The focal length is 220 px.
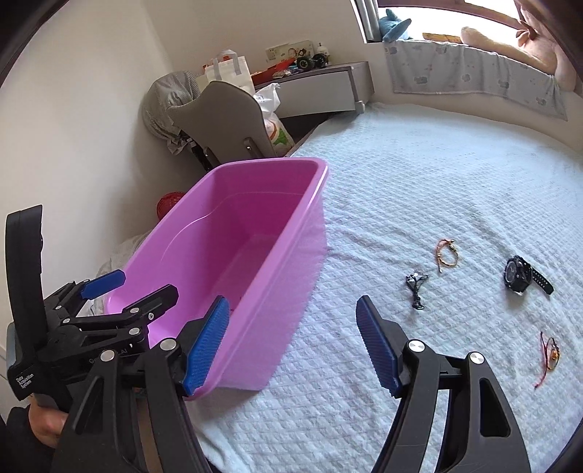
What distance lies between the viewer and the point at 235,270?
18.56 inches

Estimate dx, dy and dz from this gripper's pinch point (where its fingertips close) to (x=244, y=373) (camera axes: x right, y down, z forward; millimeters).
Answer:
(-56, 106, 94)

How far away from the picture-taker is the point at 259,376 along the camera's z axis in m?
0.27

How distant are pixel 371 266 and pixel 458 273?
171 millimetres

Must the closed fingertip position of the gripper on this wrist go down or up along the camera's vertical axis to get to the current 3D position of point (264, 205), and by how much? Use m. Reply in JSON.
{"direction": "up", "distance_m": 0.122}

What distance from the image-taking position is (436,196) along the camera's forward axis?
44.6 centimetres

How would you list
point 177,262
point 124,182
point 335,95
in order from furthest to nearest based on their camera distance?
point 124,182 > point 335,95 > point 177,262

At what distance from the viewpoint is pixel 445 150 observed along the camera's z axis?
565 mm

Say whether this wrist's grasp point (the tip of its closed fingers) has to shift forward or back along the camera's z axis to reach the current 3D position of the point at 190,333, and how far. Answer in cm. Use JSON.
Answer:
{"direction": "back", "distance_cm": 4.6}

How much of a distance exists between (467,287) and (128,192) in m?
1.41

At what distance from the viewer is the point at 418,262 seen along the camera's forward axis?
36.1 cm

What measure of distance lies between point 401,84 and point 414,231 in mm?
1037

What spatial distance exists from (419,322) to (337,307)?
0.14 meters

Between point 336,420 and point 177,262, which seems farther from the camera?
point 177,262

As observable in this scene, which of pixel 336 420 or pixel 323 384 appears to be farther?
pixel 323 384

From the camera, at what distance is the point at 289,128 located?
3.290 feet

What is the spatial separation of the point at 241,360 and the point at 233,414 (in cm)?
16.0

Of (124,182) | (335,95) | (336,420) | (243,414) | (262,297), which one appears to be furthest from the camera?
(124,182)

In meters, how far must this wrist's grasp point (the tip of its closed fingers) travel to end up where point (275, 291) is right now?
0.12

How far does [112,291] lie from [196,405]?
231mm

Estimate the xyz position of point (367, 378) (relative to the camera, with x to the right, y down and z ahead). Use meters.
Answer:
(0.106, 0.183, 0.264)

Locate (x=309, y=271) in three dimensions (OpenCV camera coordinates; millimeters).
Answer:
(25, 35, 346)

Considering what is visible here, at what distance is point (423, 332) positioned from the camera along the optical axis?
28.2 centimetres

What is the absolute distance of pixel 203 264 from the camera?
1.394 ft

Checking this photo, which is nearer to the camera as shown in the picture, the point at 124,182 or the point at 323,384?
the point at 323,384

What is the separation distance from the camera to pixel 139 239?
2.788ft

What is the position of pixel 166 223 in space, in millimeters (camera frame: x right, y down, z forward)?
(-218, -42, 343)
